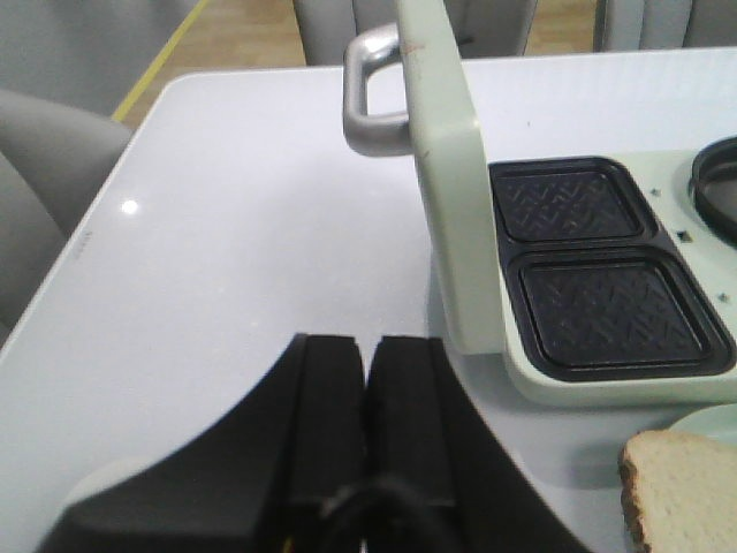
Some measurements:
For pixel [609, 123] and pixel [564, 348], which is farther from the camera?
Pixel [609, 123].

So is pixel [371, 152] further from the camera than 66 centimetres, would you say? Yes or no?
No.

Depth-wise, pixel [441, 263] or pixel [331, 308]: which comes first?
Pixel [441, 263].

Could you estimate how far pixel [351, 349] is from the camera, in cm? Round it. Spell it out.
Eleven centimetres.

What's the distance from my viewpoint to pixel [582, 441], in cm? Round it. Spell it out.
Forty centimetres.

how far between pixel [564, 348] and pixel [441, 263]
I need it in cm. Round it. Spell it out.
Fifteen centimetres.

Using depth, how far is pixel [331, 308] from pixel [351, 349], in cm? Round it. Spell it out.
Forty centimetres.

